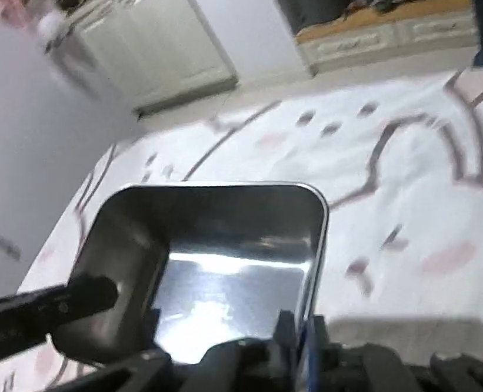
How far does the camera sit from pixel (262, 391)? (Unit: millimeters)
96 millimeters
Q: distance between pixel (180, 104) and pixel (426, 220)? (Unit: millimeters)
2627 millimeters
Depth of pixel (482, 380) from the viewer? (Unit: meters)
0.07 meters
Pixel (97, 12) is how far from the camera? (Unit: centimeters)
245 centimeters
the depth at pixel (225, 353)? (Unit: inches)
4 inches
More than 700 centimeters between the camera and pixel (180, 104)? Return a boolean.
false
